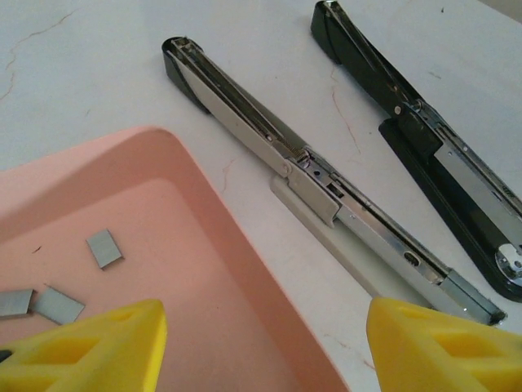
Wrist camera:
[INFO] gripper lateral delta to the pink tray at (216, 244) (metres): 0.03 to the left
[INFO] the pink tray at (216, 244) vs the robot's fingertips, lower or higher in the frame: higher
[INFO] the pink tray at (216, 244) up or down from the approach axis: down
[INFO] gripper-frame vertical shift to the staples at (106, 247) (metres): 0.03 down
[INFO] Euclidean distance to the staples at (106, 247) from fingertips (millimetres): 119
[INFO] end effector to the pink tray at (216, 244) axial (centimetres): 8
